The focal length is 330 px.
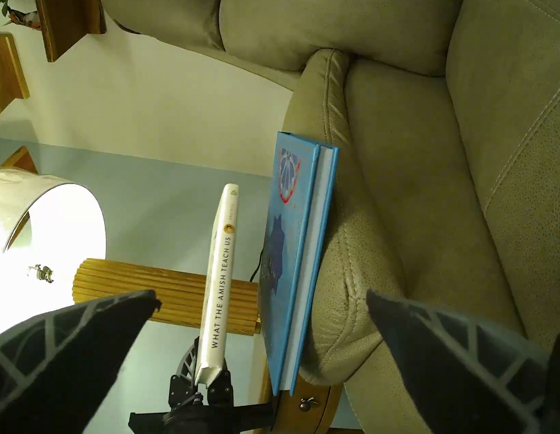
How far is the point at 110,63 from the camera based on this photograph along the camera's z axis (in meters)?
1.164

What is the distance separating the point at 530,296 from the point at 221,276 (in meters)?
0.232

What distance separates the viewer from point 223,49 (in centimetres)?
61.2

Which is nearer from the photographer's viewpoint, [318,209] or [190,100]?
[318,209]

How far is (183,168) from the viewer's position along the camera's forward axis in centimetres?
152.3

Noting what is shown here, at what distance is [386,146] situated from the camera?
1.118 feet

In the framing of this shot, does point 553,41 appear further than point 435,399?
Yes

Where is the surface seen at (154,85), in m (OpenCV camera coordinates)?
(-0.487, -0.518, 1.228)

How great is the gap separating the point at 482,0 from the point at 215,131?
1180mm

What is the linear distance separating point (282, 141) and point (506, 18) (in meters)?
0.239

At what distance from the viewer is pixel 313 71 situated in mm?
439

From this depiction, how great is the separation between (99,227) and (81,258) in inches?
4.86

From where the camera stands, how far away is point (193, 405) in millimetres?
297

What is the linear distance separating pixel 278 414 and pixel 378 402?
1.131 ft

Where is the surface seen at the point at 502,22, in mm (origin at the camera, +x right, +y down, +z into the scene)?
(211, -181, 278)

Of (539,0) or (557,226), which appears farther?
(539,0)

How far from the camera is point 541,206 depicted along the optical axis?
0.680ft

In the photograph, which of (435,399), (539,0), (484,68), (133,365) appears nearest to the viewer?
(435,399)

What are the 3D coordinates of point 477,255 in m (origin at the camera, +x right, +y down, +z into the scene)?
(0.158, 0.031, 0.259)

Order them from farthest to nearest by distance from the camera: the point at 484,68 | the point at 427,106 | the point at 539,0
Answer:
the point at 427,106, the point at 484,68, the point at 539,0

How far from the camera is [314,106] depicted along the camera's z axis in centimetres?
36.7

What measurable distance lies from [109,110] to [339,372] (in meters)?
1.440

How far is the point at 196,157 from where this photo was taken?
151.1cm
